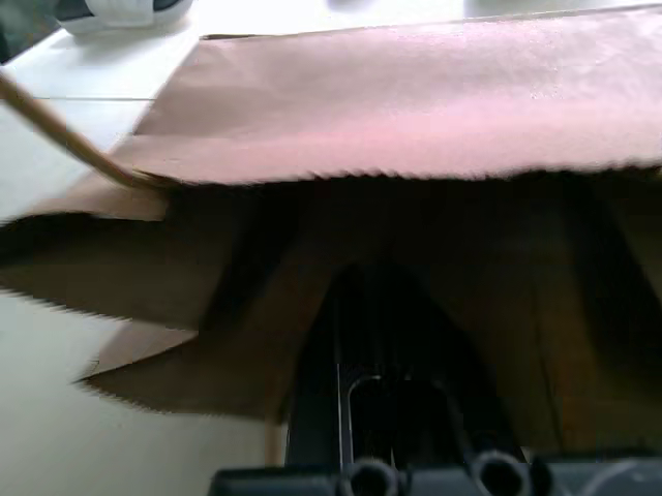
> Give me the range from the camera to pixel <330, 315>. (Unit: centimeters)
Pixel <330, 315> sits about 7.4 cm away.
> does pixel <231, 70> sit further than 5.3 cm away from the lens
Yes.
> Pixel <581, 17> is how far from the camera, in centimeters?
Looks like 12.4 cm.
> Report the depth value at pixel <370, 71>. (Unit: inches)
It's 4.6 in away.
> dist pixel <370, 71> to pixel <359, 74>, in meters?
Roughly 0.003 m in a straight line.
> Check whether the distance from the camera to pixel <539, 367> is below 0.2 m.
Yes.
